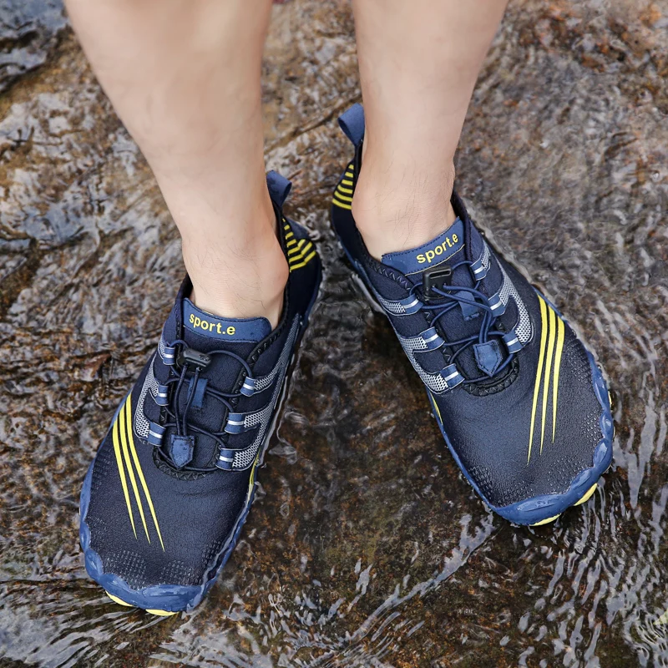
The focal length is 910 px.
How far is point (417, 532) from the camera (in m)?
0.58
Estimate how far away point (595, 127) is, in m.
0.68
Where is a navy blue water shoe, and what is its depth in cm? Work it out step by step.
Position in the image: (190, 443)
Endpoints: (120, 600), (287, 183)
Apparent size = √((287 − 120)² + (600 − 183)²) = 449 px
True size ≈ 28.0 cm
Distance from the camera = focal length × true size / apparent size = 910 × 28.0 / 449 = 56.7 cm
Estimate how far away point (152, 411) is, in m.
0.57
